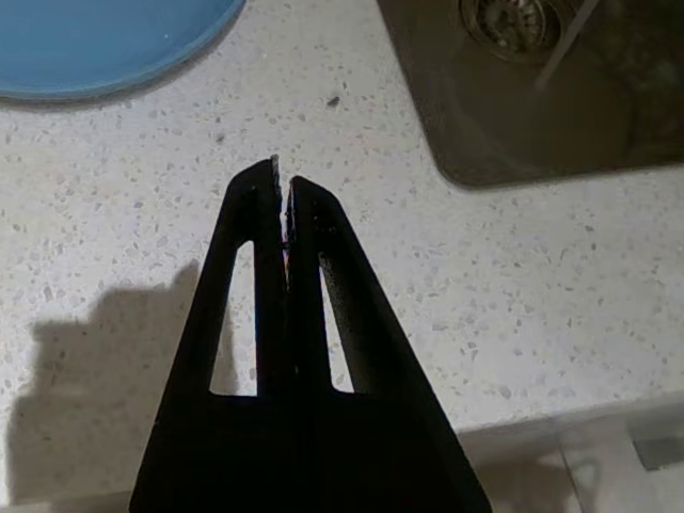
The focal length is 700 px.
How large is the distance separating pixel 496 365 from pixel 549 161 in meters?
0.393

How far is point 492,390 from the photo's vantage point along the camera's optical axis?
298 millimetres

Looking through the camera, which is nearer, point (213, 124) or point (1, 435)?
point (1, 435)

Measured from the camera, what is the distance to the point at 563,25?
28.31 inches

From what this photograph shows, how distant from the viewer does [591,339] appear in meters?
0.318

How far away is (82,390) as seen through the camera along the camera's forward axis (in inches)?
10.15

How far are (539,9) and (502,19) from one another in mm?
43

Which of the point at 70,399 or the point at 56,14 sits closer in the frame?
the point at 70,399

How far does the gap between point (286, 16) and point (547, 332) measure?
0.651ft

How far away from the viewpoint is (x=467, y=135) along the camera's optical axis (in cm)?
64.7

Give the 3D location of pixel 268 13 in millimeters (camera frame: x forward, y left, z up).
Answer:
(356, 39, 127)

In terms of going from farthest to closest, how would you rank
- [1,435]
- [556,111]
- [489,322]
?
[556,111], [489,322], [1,435]

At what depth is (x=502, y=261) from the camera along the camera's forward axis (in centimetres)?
32.3

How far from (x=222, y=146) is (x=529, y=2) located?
511mm

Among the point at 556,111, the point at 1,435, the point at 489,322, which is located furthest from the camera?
the point at 556,111

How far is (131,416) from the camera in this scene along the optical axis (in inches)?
10.17

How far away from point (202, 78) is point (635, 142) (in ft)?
1.582

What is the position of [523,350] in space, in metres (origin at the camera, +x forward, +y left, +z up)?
(0.309, -0.073, -0.038)

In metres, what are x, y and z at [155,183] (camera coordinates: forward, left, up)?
(0.299, 0.083, 0.032)

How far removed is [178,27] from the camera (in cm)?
33.0

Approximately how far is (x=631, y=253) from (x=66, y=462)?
0.259 meters

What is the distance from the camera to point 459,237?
0.323 meters

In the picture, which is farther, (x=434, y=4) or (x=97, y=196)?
(x=434, y=4)
